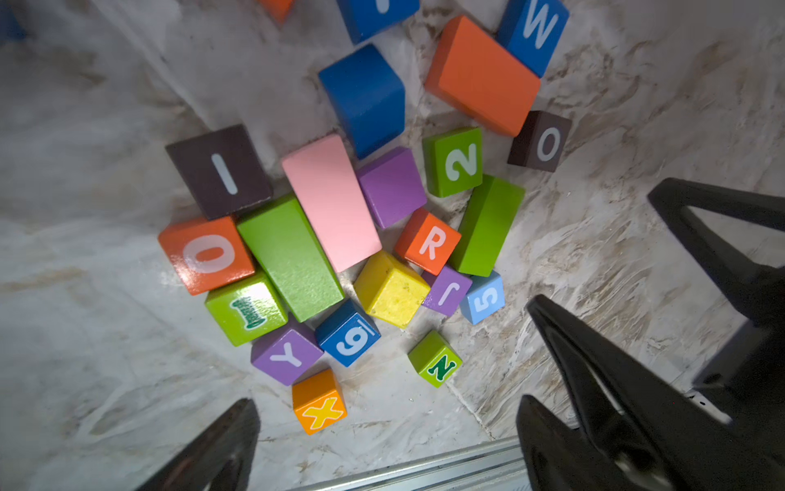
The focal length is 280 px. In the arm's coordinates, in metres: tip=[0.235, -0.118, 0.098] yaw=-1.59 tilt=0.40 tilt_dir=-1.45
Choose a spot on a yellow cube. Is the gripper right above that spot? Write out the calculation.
Yellow cube: pixel (391, 291)
Where the gripper would land: (338, 300)
Gap right in the image ≈ 0.026 m
Gap up in the image ≈ 0.008 m
Image right, in the arm's axes = (cos(yaw), sin(yaw)) = (cos(-1.59), sin(-1.59)) = (-0.019, -1.000)
Image up, in the arm's axes = (-sin(yaw), cos(yaw)) = (1.000, -0.019)
Move = gap right × image right + gap up × image up = 0.026 × (-0.019, -1.000) + 0.008 × (1.000, -0.019) = (0.008, -0.026) m
New position = tip + move = (0.235, -0.118) + (0.008, -0.026) = (0.243, -0.144) m
Distance to move = √(0.008² + (-0.026)²) = 0.027 m
Lined up (within 0.02 m)? 0.027 ≥ 0.02, so no
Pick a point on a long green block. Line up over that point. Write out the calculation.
Long green block: pixel (486, 225)
Where the gripper would land: (338, 300)
Gap right in the image ≈ 0.097 m
Gap up in the image ≈ 0.030 m
Image right, in the arm's axes = (cos(yaw), sin(yaw)) = (cos(-1.59), sin(-1.59)) = (-0.019, -1.000)
Image up, in the arm's axes = (-sin(yaw), cos(yaw)) = (1.000, -0.019)
Move = gap right × image right + gap up × image up = 0.097 × (-0.019, -1.000) + 0.030 × (1.000, -0.019) = (0.028, -0.098) m
New position = tip + move = (0.235, -0.118) + (0.028, -0.098) = (0.263, -0.216) m
Distance to move = √(0.028² + (-0.098)²) = 0.102 m
Lined up already (within 0.02 m)? 0.102 ≥ 0.02, so no
